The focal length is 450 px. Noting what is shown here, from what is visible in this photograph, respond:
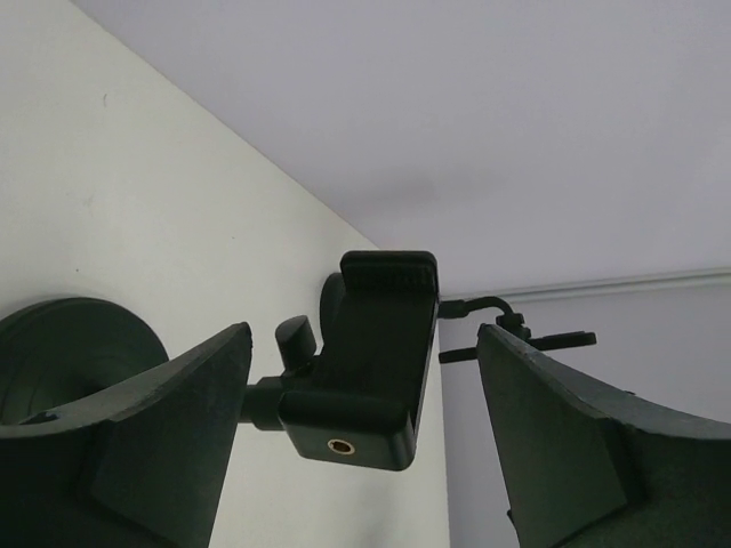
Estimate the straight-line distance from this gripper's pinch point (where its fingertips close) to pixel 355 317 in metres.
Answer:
0.03

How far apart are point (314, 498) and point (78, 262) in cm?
32.1

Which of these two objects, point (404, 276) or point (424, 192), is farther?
point (424, 192)

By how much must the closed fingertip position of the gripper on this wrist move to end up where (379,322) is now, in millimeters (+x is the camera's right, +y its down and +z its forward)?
(6, -1, 24)

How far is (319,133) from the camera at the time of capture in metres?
0.40

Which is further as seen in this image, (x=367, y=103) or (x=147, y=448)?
(x=367, y=103)

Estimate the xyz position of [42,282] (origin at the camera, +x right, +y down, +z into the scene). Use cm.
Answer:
(-16.6, 0.1, 22.6)

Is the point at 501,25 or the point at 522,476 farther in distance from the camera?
the point at 501,25

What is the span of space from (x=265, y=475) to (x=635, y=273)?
86.2cm

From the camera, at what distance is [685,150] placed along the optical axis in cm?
44.2

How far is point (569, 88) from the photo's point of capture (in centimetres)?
34.6

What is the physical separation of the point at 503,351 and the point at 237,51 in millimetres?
278

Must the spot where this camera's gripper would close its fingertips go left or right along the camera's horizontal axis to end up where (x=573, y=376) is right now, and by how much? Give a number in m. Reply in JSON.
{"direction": "right", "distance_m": 0.047}

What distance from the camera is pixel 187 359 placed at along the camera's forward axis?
110 mm

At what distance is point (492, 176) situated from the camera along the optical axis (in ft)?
1.60

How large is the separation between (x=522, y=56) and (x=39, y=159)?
305 mm

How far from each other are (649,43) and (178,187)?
34.2 cm

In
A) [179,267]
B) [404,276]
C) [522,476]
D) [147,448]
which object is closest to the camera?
[147,448]

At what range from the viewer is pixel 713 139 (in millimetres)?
424

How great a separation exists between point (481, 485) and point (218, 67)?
967mm

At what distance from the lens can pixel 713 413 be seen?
0.86 m

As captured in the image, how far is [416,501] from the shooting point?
2.406 feet

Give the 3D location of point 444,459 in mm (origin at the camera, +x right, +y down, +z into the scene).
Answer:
(161, 377, 945)

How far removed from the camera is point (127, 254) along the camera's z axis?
275 mm

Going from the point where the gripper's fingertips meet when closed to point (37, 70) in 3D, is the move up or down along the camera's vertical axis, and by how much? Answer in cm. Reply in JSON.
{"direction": "up", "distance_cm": 12.9}

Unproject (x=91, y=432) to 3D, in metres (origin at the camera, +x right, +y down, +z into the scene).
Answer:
(-0.041, 0.022, 0.065)

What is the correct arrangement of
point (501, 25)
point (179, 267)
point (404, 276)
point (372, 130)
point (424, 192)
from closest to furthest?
1. point (404, 276)
2. point (501, 25)
3. point (179, 267)
4. point (372, 130)
5. point (424, 192)
